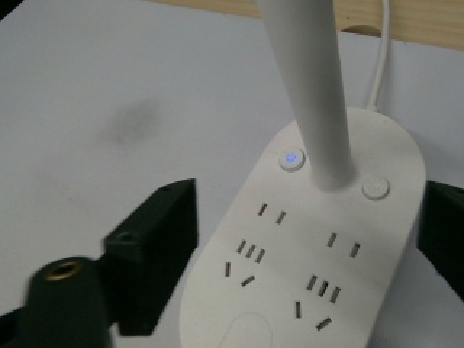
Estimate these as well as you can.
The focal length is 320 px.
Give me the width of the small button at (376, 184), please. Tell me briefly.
Somewhere near 0.5 inches.

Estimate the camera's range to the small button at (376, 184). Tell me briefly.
The camera is 6.8 inches from the small button at (376, 184).

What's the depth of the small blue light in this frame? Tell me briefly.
It's 7.8 inches away.

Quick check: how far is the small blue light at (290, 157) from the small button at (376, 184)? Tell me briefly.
They're about 2.1 inches apart.

